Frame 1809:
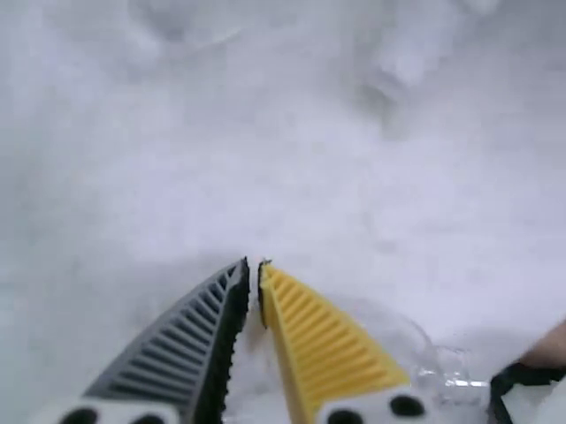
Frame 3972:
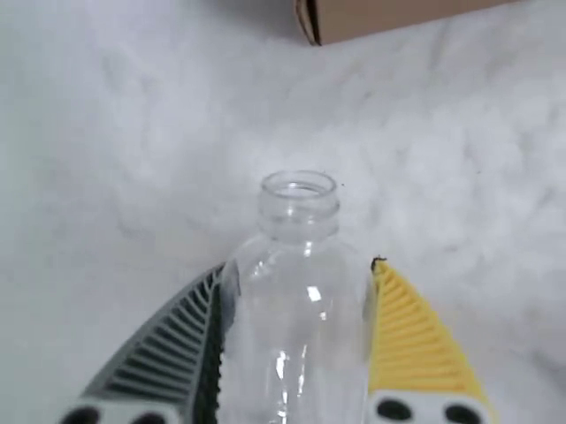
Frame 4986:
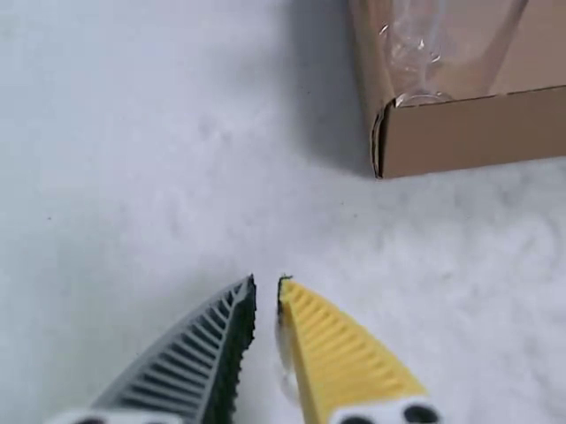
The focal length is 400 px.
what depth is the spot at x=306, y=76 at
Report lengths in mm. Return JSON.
{"value_mm": 207}
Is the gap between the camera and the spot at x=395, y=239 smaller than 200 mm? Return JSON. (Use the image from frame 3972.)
{"value": true}
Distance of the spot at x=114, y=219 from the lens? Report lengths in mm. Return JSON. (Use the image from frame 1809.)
{"value_mm": 138}
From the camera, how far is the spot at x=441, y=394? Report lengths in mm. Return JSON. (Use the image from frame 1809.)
{"value_mm": 164}
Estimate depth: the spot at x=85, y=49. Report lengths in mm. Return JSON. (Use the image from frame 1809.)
{"value_mm": 117}
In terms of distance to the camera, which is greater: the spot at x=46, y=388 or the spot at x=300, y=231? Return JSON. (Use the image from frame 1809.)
{"value": "spot at x=46, y=388"}
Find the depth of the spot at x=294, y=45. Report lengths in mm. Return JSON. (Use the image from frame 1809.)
{"value_mm": 116}
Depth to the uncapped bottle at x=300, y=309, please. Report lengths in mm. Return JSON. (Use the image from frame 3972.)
{"value_mm": 141}
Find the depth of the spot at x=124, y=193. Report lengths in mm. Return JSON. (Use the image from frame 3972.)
{"value_mm": 157}
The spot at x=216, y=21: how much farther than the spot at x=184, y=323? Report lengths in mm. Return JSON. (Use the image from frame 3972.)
{"value_mm": 38}
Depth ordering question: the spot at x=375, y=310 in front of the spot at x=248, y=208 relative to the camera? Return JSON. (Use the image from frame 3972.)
{"value": true}
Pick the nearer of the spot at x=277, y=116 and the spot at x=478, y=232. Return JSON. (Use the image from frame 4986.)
{"value": "spot at x=478, y=232"}
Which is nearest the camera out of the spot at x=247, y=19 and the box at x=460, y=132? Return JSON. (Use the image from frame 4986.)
{"value": "box at x=460, y=132"}
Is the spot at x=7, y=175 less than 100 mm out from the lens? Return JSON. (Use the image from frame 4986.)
{"value": false}
